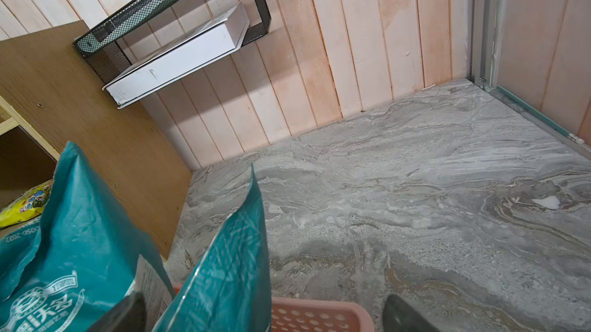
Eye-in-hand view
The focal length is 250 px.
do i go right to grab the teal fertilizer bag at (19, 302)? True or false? False.
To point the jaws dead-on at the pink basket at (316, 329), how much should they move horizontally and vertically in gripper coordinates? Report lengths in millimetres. 55 millimetres to the right, 177 millimetres down.
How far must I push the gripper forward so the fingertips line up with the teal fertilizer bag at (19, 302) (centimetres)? 6.7 centimetres.
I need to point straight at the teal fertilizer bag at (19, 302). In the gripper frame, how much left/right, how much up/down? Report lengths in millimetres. 190 millimetres to the left, 91 millimetres down.
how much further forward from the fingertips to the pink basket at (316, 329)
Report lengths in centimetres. 10.4 centimetres.
